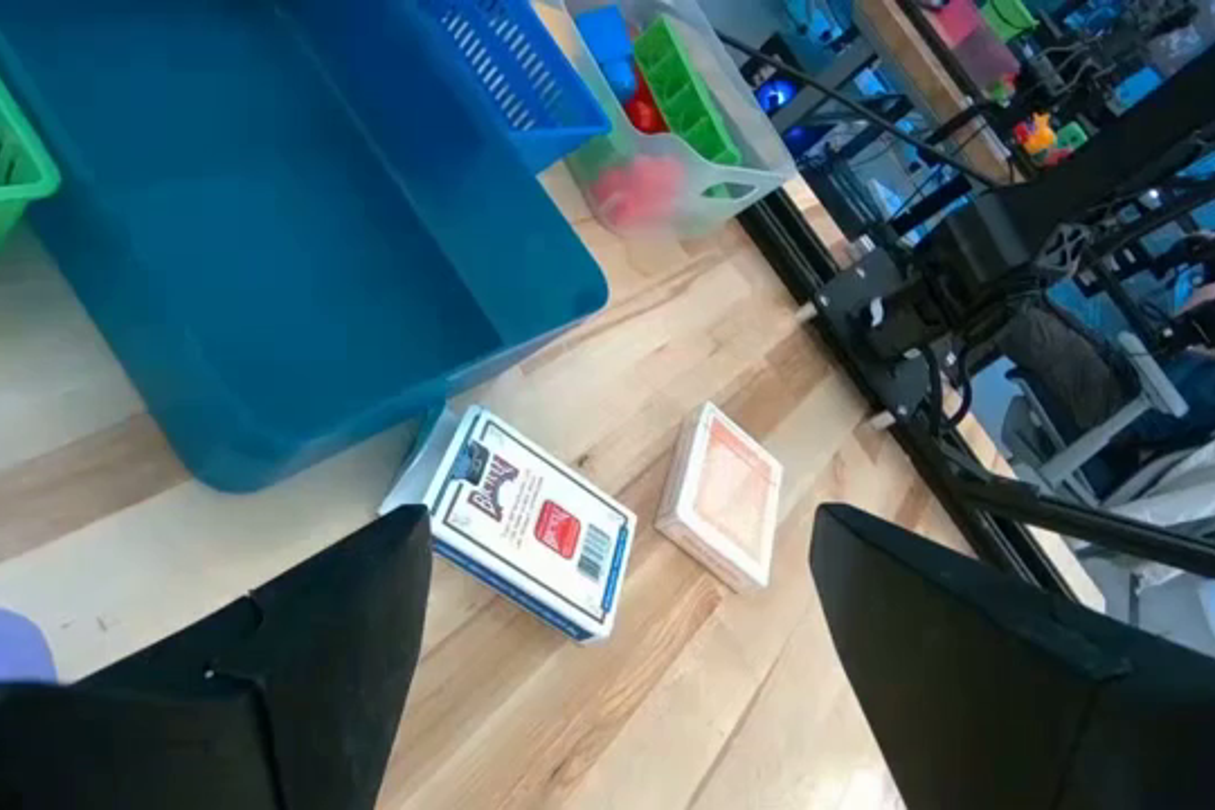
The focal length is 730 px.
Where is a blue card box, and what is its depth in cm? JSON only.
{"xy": [527, 529], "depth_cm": 30.2}
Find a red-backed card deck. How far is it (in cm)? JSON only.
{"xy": [727, 496], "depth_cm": 39.8}
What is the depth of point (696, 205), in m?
0.485
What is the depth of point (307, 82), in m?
0.373
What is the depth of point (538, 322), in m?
0.362
